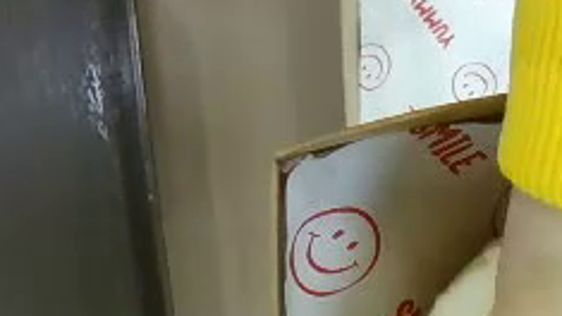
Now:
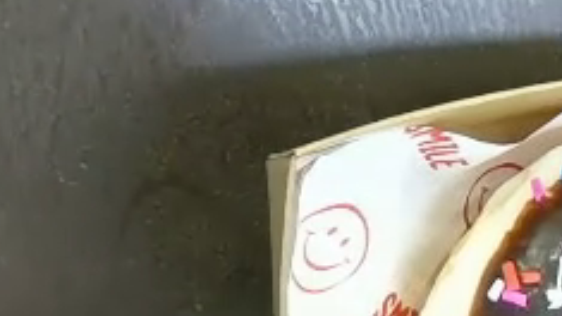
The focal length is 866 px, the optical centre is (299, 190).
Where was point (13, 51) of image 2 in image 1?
out of view
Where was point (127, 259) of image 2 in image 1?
out of view
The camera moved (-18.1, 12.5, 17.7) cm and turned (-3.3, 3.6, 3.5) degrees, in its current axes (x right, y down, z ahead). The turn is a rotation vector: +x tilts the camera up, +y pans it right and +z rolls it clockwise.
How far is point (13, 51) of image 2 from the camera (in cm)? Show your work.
Same point in image 1: out of view, so can't triangulate
Estimated depth ≈ 18.0 cm
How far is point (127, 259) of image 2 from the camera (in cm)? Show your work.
Same point in image 1: out of view, so can't triangulate
Estimated depth ≈ 19.7 cm
